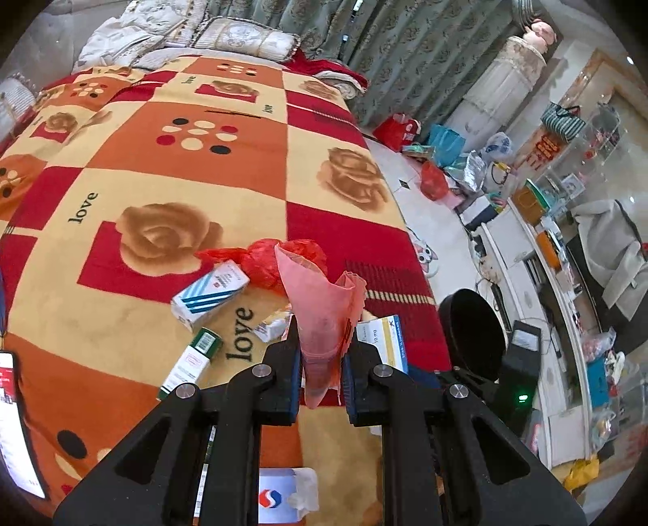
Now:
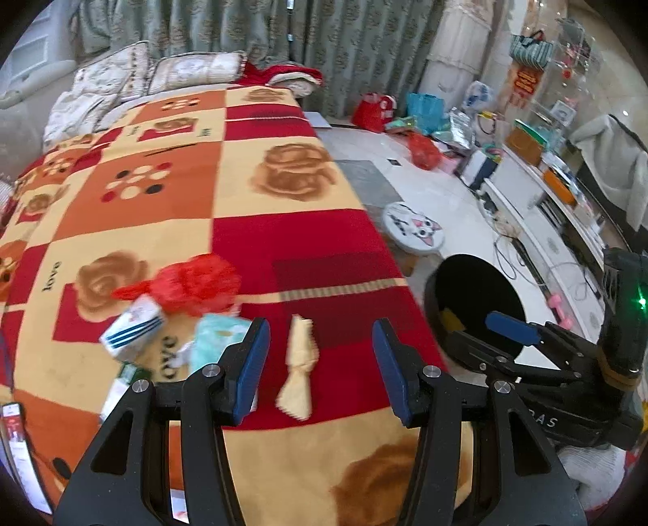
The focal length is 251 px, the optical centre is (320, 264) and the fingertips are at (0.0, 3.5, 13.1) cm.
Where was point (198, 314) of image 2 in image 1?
[282, 291]
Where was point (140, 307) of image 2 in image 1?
[227, 273]
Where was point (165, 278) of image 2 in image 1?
[266, 252]
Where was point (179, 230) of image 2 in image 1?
[252, 202]
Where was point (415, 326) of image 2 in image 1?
[438, 338]
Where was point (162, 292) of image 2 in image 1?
[261, 265]
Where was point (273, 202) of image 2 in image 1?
[340, 203]
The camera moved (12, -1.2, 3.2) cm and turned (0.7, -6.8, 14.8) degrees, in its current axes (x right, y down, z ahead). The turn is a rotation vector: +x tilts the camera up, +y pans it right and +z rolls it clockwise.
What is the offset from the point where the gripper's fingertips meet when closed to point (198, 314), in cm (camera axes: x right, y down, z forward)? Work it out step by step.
In image 1: (282, 291)
Lens distortion: too large to triangulate
Depth by eye ≈ 20.9 cm
Right of the camera ≈ -11.3 cm
Down from the camera ≈ 4.6 cm
From the fingertips = (right, down, depth) - fingertips = (-11.3, 4.6, 20.9) - (0.0, 3.5, 13.1) = (-11.3, 1.1, 7.8) cm
Between the fingers? no
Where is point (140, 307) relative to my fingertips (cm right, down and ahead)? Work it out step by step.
In image 1: (227, 273)
Lens distortion: too large to triangulate
Depth by eye ≈ 19.3 cm
Right of the camera ≈ -17.4 cm
Down from the camera ≈ 4.1 cm
From the fingertips = (right, down, depth) - fingertips = (-17.4, 4.1, 19.3) - (0.0, 3.5, 13.1) = (-17.4, 0.6, 6.2) cm
Between the fingers? no
